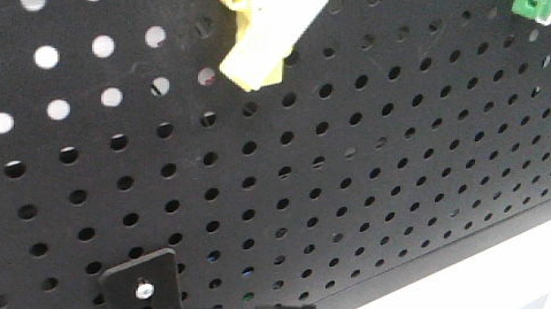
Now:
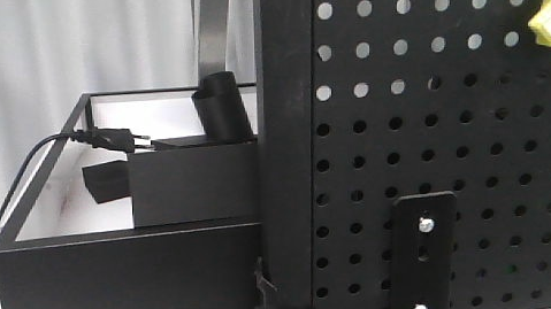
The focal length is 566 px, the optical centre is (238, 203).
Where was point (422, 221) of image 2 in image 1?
[139, 288]
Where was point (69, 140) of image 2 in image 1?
out of view
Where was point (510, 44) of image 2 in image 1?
[205, 82]
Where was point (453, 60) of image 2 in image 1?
[137, 112]
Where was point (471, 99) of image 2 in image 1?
[169, 151]
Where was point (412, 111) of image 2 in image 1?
[97, 180]
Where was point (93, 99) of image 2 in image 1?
out of view
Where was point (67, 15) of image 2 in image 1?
out of view
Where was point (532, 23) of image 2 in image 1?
[223, 68]
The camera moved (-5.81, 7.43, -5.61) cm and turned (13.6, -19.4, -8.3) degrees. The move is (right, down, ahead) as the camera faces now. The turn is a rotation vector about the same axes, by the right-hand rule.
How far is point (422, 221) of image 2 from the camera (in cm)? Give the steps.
Same point in image 1: (139, 288)
Lens distortion: small
With the camera's turn undone = (139, 288) rotated by (-13.6, 19.4, 8.3) degrees = (310, 431)
Shift in y = 431 - 221 = 210 px
Pixels from centre = 431 - 203 = 228 px
Depth = (focal length * move down - pixels from centre * move ahead) / shift = (566 * 7.43 - 228 * (-5.61)) / 210 = (4205.38 - (-1279.08)) / 210 = 5484.46 / 210 = 26.1 cm
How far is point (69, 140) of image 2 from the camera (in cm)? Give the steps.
Same point in image 1: out of view, so can't triangulate
Estimated depth ≈ 47.6 cm
